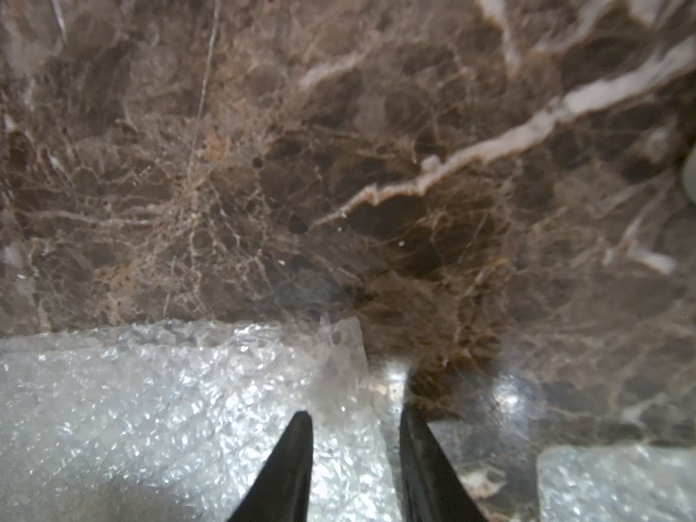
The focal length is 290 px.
From where the picture was taken, the spot at (451, 30) is about 7 centimeters away.
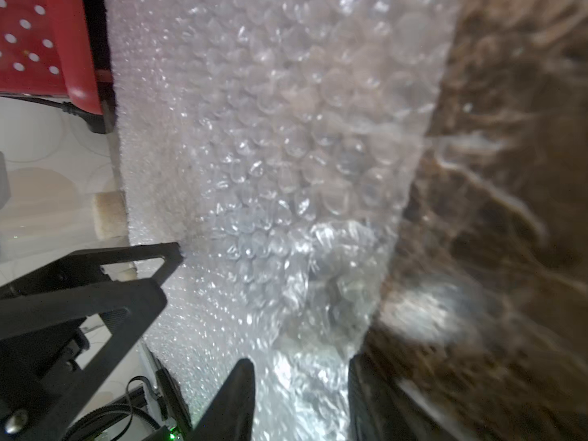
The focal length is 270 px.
From where the picture was taken, the spot at (279, 389) is about 14 centimeters away.
